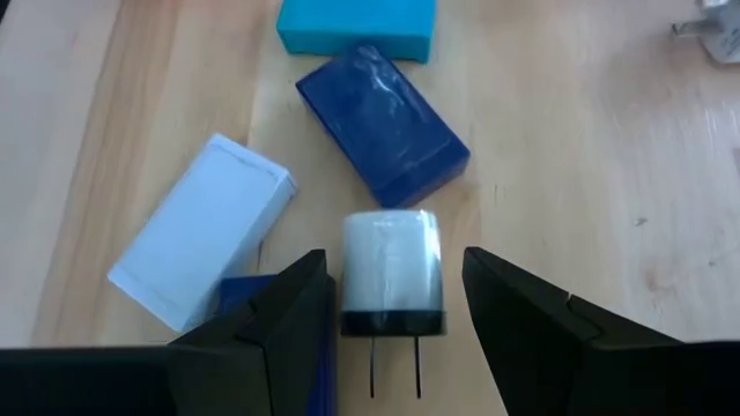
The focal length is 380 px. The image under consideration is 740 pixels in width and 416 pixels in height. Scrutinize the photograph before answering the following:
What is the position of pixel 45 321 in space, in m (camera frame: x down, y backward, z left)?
(0.043, -0.138, 0.120)

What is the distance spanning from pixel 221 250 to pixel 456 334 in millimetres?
81

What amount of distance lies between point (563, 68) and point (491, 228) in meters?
0.072

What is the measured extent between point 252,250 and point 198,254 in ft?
0.058

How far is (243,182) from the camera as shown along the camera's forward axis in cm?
13.0

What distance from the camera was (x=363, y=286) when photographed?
101mm

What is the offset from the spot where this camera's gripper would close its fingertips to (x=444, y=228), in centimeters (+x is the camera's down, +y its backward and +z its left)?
(-1.0, -2.4, -1.6)

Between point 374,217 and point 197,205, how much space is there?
0.212 feet

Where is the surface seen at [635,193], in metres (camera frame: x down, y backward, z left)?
(-0.004, -0.129, -0.092)

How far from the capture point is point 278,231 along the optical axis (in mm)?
139

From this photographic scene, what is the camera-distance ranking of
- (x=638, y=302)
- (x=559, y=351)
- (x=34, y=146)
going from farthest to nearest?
(x=34, y=146), (x=638, y=302), (x=559, y=351)

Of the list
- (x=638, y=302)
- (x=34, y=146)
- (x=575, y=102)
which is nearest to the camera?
(x=638, y=302)

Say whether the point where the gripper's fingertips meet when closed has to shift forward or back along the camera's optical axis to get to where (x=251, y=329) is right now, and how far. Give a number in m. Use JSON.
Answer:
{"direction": "back", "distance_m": 0.046}

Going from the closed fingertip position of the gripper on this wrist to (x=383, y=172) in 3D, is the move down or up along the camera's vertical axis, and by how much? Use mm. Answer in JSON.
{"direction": "up", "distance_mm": 29}

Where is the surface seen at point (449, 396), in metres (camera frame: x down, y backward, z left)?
(0.059, -0.116, -0.025)

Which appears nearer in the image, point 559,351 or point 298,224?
point 559,351

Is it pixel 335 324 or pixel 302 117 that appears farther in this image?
pixel 302 117

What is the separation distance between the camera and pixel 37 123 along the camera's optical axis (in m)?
0.168

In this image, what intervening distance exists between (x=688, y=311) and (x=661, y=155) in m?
0.053

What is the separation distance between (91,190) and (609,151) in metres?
0.202

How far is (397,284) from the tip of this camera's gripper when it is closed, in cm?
1.1

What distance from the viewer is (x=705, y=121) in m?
0.134

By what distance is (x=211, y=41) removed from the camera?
0.172 m

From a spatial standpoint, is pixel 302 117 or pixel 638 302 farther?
pixel 302 117

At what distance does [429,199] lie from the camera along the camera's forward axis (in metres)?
0.137

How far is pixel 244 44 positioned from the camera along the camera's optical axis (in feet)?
0.555

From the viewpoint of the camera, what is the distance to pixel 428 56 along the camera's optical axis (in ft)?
0.495
